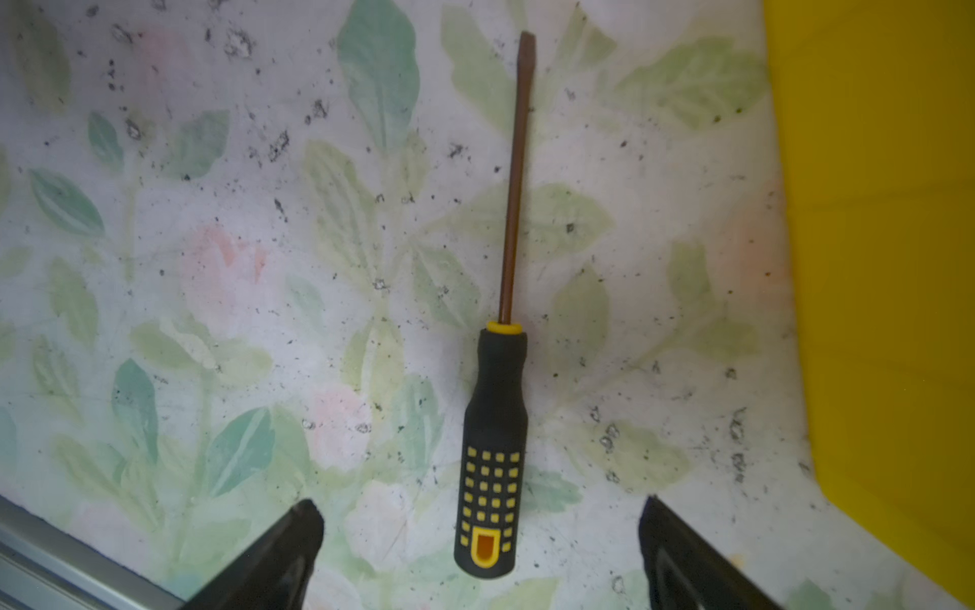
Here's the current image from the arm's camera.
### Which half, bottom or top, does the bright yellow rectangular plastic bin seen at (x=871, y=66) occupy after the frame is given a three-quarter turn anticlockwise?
Bottom.

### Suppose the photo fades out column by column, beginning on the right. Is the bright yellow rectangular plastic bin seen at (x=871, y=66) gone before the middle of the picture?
Yes.

